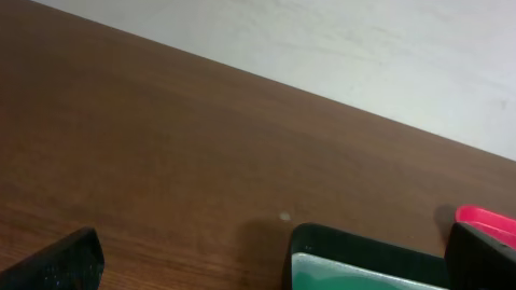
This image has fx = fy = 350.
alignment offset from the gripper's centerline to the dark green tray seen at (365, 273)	right by 7.9 centimetres, down by 18.5 centimetres
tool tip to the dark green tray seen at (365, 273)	24.9 centimetres
